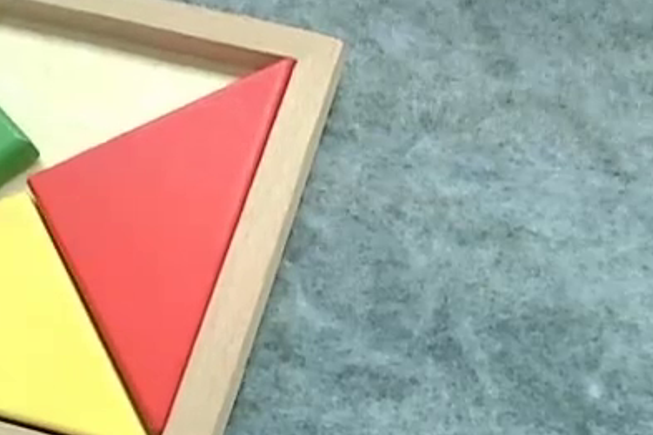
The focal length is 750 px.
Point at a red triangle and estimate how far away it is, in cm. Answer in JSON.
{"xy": [142, 211], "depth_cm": 16.6}
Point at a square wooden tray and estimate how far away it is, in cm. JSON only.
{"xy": [78, 58], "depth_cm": 18.9}
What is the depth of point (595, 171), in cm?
18.4
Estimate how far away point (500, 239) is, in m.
0.176
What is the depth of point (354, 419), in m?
0.161
